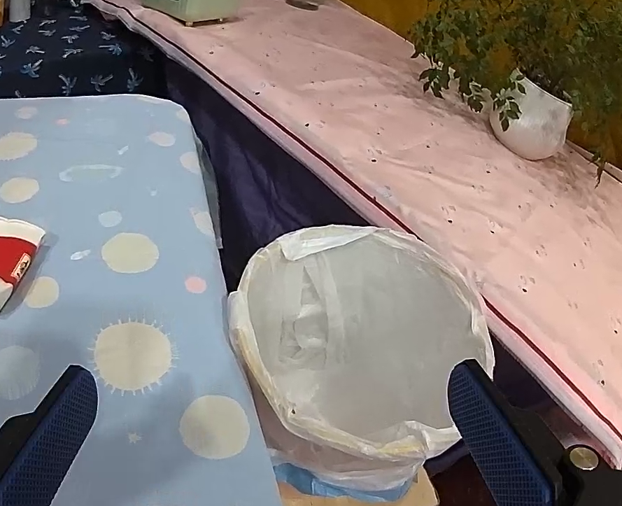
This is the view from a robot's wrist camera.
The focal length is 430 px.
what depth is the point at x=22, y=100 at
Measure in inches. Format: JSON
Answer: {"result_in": 19.6}
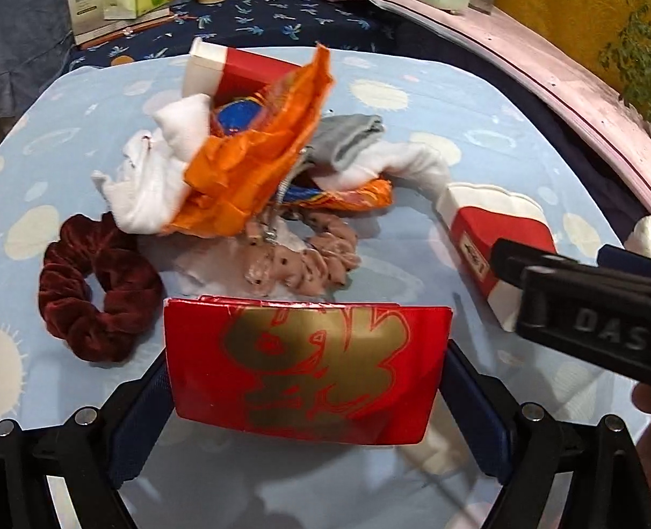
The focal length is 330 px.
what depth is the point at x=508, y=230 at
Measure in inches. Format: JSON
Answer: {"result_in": 6.8}
